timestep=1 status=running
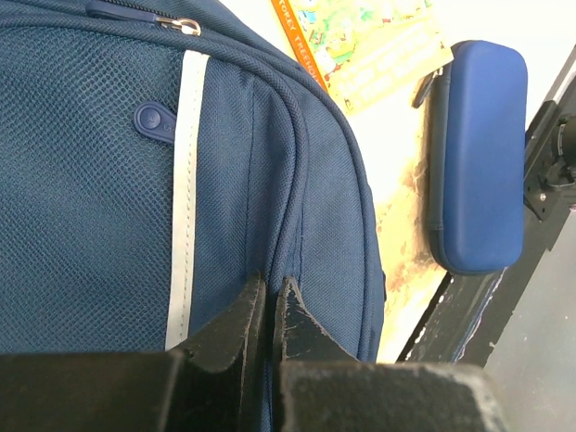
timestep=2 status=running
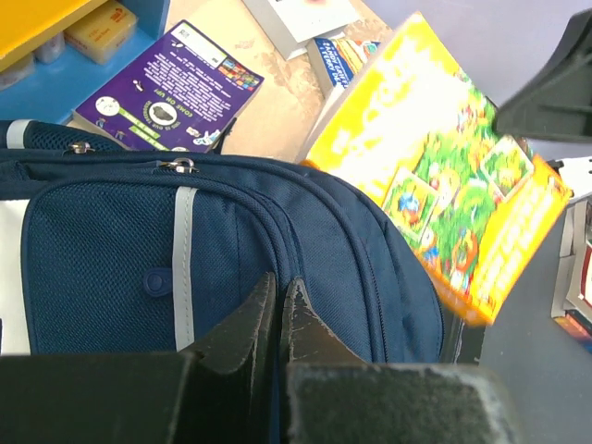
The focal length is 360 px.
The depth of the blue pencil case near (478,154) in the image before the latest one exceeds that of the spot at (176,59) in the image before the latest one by 18.8 cm.
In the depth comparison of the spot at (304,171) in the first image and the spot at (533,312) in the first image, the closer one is the spot at (304,171) in the first image.
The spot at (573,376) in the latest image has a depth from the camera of 66.4 cm.
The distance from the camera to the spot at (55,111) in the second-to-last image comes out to 13.4 cm.
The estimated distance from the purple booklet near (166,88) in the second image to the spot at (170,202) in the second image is 32.1 cm.
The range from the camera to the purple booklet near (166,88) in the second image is 42.5 cm.
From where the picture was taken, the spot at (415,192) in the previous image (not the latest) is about 35.1 cm away.
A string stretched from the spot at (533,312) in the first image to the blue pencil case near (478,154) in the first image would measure 25.0 cm.
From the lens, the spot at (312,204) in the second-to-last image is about 15.4 cm away.
